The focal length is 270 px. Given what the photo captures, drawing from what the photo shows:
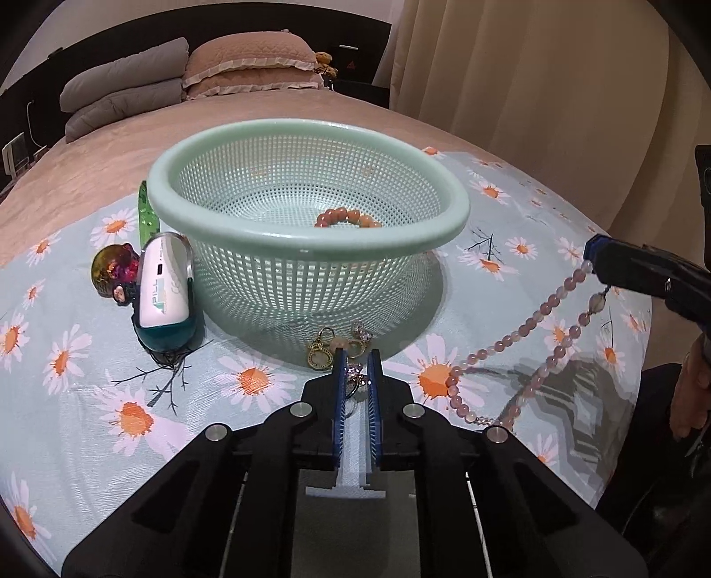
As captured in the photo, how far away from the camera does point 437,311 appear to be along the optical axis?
18.6cm

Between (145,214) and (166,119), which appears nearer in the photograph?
(145,214)

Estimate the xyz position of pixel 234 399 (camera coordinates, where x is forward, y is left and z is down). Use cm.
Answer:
(12.0, 6.0, 5.5)

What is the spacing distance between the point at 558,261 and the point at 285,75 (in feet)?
4.413

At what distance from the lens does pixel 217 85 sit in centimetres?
86.2

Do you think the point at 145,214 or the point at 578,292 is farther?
the point at 578,292

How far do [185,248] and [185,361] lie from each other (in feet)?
0.238

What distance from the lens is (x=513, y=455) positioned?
0.054m

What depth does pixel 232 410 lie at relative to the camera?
0.115 m

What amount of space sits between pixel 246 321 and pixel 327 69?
169.1cm

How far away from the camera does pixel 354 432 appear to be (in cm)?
12.0

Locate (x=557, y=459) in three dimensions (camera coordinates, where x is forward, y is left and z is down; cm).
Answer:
(11.3, -13.0, 10.9)

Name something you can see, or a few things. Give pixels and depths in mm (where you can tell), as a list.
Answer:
- charms [321, 359]: 147 mm
- necklace [525, 329]
- basket [307, 249]: 92 mm

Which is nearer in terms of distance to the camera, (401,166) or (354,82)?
(401,166)

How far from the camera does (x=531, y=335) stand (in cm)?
18.0

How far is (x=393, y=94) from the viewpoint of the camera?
1.344 metres

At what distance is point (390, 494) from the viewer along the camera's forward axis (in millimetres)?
99

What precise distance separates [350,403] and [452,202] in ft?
0.415
